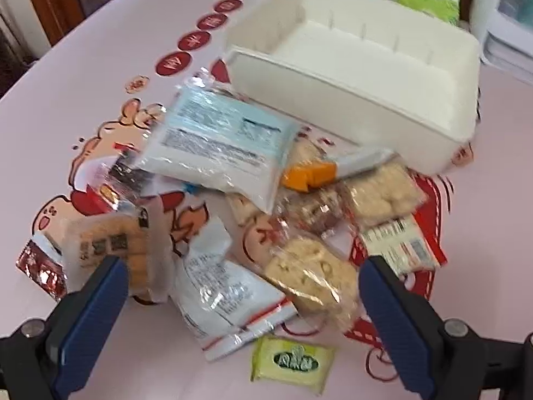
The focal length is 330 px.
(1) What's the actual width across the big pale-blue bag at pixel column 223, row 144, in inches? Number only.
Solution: 5.5
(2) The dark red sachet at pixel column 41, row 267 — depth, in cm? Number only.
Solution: 30.0
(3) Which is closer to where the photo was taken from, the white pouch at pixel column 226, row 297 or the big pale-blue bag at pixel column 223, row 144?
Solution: white pouch
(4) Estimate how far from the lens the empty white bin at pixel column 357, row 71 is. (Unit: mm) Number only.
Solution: 463
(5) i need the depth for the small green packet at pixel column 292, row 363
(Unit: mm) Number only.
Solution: 241
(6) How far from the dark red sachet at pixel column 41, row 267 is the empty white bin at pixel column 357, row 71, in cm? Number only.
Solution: 49.0
